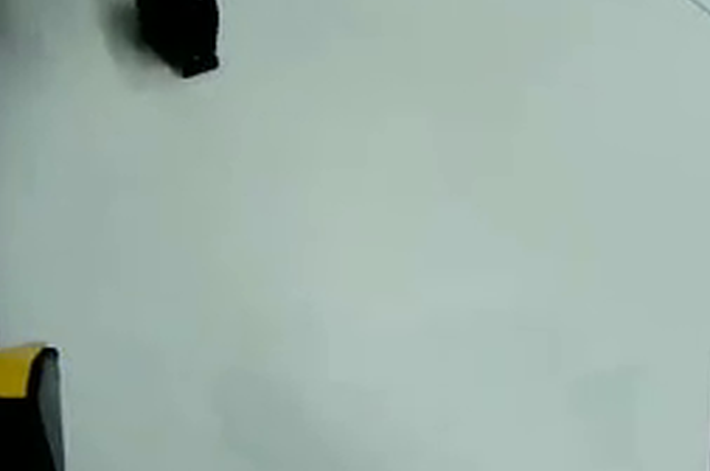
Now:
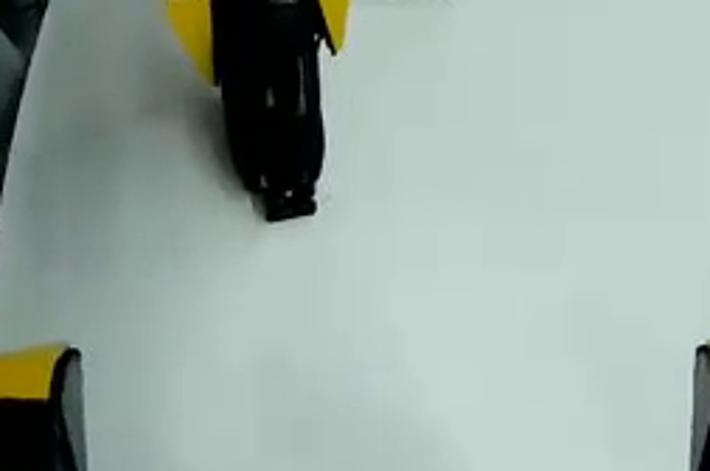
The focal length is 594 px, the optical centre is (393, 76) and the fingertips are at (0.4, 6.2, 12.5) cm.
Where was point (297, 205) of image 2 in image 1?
[204, 63]
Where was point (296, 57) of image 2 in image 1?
out of view
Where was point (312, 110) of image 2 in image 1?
out of view
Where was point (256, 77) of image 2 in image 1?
out of view
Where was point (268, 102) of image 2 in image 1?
out of view
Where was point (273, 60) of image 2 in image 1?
out of view
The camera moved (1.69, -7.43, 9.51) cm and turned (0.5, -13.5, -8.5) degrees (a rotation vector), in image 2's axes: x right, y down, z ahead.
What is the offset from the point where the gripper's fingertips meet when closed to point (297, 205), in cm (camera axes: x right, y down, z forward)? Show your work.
Match in image 1: (204, 63)
Lens distortion: small
With the camera's turn undone = (204, 63) rotated by (-0.5, 13.5, 8.5) degrees = (353, 52)
Shift in y = 52 − 205 = -153 px
Pixels from centre = 52 − 76 = -24 px
Depth = (focal length × move down − pixels from centre × move ahead) / shift = (594 × (-7.43) − (-24) × 9.51) / (-153) = (-4413.42 − (-228.24)) / (-153) = -4185.18 / (-153) = 27.4 cm
Right of the camera ≈ -4.5 cm
Down from the camera ≈ 6.1 cm
From the fingertips = (right, down, depth) − fingertips = (-4.5, 6.1, 27.4) − (0.4, 6.2, 12.5) = (-4.9, -0.1, 14.9) cm
Between the fingers? no
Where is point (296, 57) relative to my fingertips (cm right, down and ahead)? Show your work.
Match in image 1: out of view, so can't triangulate
Depth by eye ≈ 25.3 cm
Right of the camera = (x − centre x) × depth / focal length = (296 − 393) × 25.3 / 594 = -4.1 cm
Down from the camera = (y − centre y) × depth / focal length = (57 − 76) × 25.3 / 594 = -0.8 cm
From the fingertips = (right, down, depth) − fingertips = (-4.1, -0.8, 25.3) − (0.4, 6.2, 12.5) = (-4.5, -7.0, 12.8) cm
Between the fingers? no
